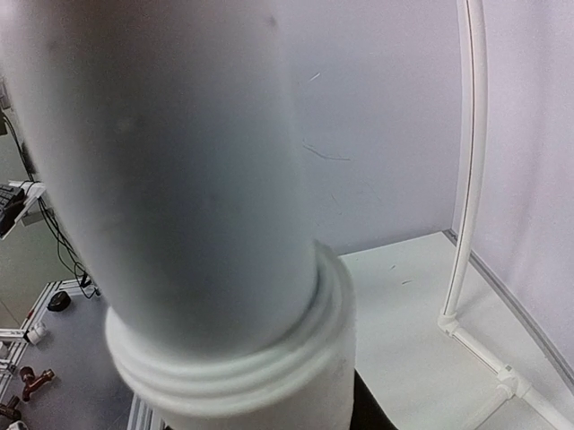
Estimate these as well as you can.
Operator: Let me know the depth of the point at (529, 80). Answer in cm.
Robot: 41.6 cm
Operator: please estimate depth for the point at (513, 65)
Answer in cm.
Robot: 44.6 cm
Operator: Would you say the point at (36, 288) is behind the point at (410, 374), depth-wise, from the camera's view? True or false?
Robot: true
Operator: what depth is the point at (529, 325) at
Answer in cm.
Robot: 48.2 cm
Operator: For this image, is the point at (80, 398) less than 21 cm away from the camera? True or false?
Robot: false
